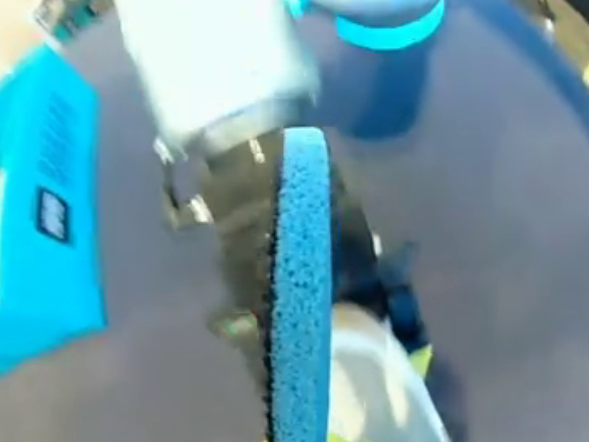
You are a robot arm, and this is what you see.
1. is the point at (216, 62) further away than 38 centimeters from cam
No.
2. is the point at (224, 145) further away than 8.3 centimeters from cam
Yes.
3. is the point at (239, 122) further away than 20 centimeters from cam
No.
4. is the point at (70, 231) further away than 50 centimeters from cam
No.
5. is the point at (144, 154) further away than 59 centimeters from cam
No.
